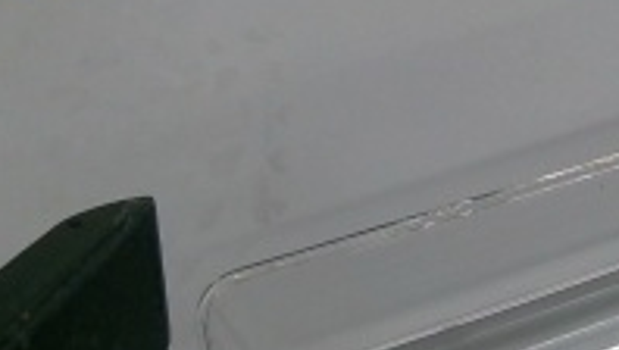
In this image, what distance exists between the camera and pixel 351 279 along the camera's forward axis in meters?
0.241

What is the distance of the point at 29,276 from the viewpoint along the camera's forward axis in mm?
77

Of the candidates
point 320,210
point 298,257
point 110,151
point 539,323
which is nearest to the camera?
point 298,257

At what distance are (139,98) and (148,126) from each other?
0.017 metres

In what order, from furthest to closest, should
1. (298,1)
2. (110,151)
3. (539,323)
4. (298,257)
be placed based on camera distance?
(298,1)
(110,151)
(539,323)
(298,257)

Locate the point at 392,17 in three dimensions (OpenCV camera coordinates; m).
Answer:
(0.039, -0.073, 0.311)

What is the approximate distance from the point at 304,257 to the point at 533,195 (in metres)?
0.115

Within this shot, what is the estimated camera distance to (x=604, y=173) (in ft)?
0.820

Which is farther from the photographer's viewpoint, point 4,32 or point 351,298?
point 4,32

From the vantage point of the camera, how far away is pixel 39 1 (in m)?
0.345

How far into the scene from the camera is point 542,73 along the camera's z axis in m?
0.282

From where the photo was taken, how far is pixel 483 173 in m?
0.259

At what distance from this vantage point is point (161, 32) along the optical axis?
0.323 metres

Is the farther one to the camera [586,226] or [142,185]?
[142,185]

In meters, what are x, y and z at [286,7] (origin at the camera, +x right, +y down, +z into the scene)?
(-0.010, -0.078, 0.322)

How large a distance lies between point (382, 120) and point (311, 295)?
82 millimetres

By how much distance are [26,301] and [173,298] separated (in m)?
0.180

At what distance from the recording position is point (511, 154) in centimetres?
26.2

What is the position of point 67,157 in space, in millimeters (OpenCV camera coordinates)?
(-97, -7, 290)

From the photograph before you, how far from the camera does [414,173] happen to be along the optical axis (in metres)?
0.263

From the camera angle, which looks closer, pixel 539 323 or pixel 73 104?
pixel 539 323

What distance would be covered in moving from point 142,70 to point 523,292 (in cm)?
19.0

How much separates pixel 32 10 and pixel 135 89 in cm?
7.8
